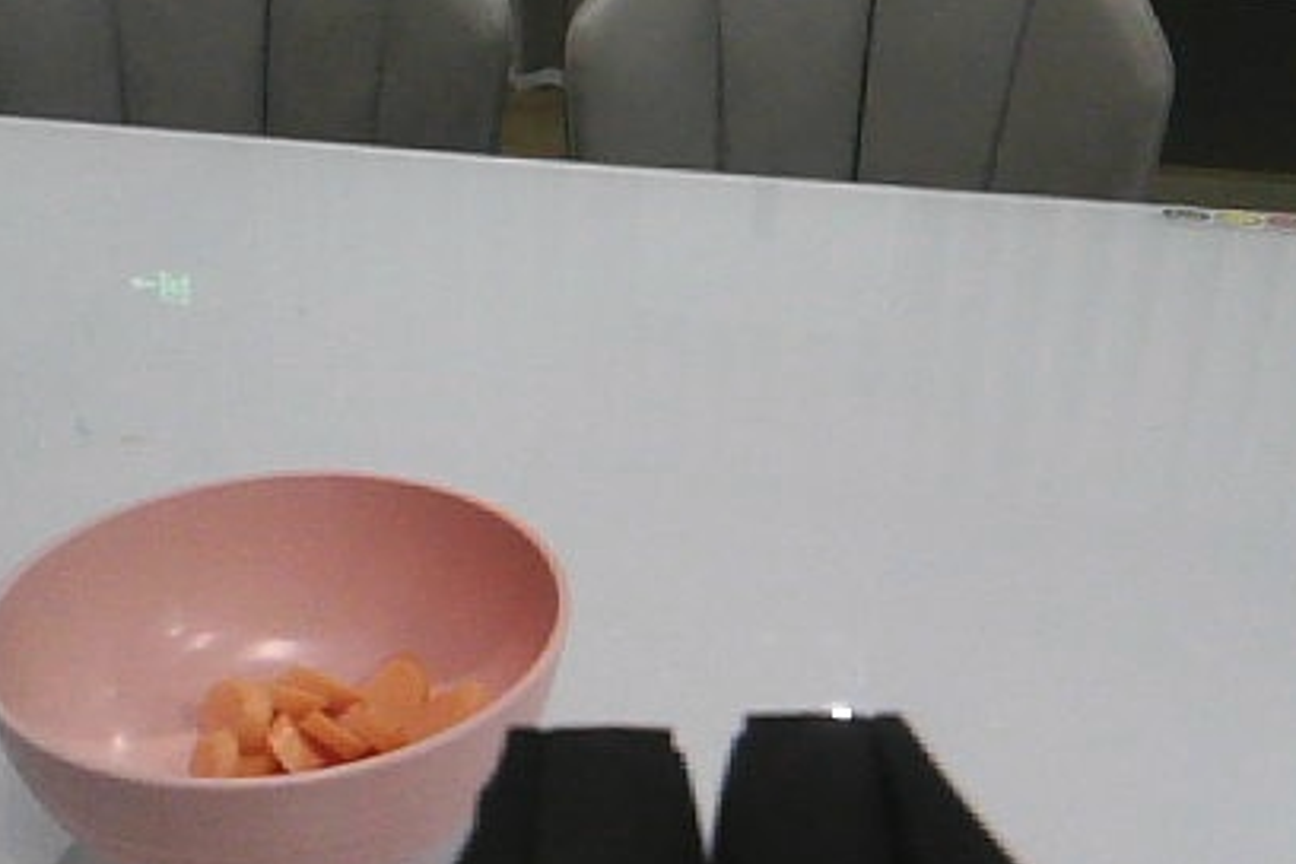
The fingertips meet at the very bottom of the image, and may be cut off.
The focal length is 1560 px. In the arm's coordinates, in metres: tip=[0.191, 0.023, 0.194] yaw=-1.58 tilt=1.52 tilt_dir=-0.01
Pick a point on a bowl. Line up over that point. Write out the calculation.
Bowl: at (195, 589)
Where the gripper would land: (711, 840)
Error right in the image ≈ -0.132 m
Error up in the image ≈ 0.266 m
Image right, in the arm's axes = (cos(yaw), sin(yaw)) = (cos(-1.58), sin(-1.58)) = (-0.009, -1.000)
Image up, in the arm's axes = (-sin(yaw), cos(yaw)) = (1.000, -0.009)
Move = error right · image right + error up · image up = -0.132 · (-0.009, -1.000) + 0.266 · (1.000, -0.009) = (0.267, 0.130) m
Target = tip + move = (0.191, 0.023) + (0.267, 0.130) = (0.458, 0.153) m
Distance to move = √(0.267² + 0.130²) = 0.297 m
Lined up before moving (within 0.02 m)? 0.297 ≥ 0.02, so no
